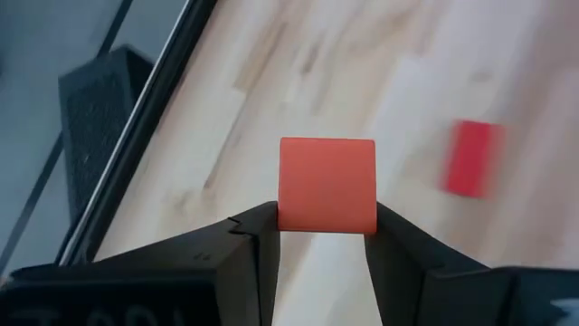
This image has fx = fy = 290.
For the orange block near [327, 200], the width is 3 centimetres.
